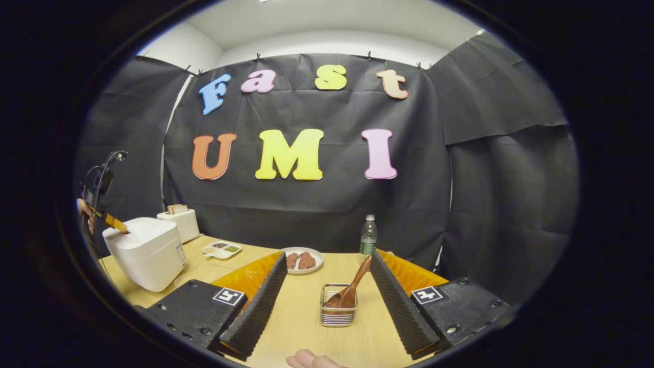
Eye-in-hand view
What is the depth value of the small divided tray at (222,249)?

575 mm

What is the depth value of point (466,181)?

656 mm

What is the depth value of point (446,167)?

795 mm

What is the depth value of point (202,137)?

758 mm

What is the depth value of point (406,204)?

803 mm

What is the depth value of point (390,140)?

814 mm

